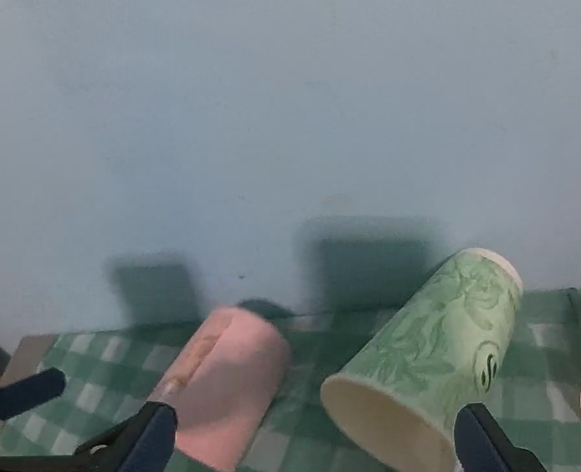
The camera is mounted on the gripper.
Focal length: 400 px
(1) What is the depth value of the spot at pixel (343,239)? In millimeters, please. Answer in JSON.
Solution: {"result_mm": 269}
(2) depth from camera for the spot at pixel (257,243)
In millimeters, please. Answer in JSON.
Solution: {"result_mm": 286}
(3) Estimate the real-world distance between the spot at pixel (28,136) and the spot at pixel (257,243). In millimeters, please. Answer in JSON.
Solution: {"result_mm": 204}
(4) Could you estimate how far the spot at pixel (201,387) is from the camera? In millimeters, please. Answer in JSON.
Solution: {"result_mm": 214}
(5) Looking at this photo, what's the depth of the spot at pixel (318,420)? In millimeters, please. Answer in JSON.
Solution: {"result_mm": 241}
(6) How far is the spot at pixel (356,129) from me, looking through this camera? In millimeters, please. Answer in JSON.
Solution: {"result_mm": 217}
